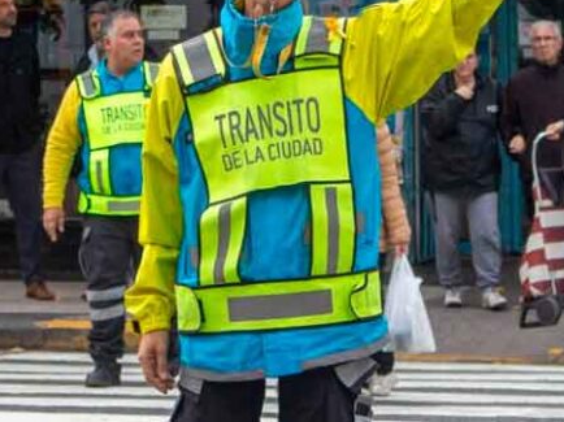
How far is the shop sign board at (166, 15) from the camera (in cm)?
1829.7
